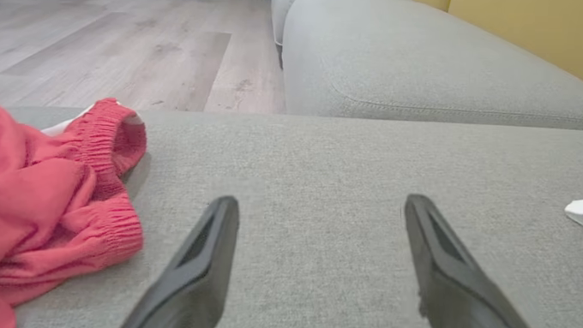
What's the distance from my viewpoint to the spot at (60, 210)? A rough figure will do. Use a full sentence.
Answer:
The z-distance from the camera to the spot at (60, 210) is 0.22 m.
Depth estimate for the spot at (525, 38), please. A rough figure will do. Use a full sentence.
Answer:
The spot at (525, 38) sits 1.07 m from the camera.
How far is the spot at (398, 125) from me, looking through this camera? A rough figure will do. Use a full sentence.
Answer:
The spot at (398, 125) lies at roughly 0.43 m from the camera.
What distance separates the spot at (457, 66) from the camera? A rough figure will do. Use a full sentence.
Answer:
From the lens, the spot at (457, 66) is about 0.71 m away.
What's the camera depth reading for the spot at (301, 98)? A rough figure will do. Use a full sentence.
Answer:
Measured from the camera, the spot at (301, 98) is 0.84 m away.
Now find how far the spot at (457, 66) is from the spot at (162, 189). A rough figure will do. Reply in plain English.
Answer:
Straight-line distance, the spot at (162, 189) to the spot at (457, 66): 0.60 m.
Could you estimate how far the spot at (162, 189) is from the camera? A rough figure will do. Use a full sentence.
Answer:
The spot at (162, 189) appears at a camera distance of 0.28 m.
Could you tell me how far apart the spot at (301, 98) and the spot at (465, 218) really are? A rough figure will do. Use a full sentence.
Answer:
As the crow flies, the spot at (301, 98) to the spot at (465, 218) is 0.60 m.
